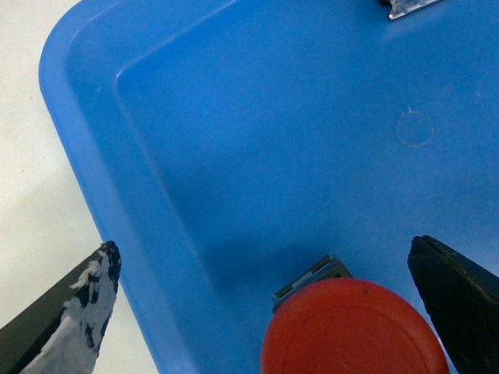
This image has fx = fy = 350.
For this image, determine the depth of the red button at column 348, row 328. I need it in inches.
2.7 inches
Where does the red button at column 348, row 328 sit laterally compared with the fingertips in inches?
0.5 inches right
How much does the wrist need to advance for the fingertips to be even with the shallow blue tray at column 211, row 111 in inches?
3.3 inches
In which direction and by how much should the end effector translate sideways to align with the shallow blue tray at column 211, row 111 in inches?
0.8 inches left
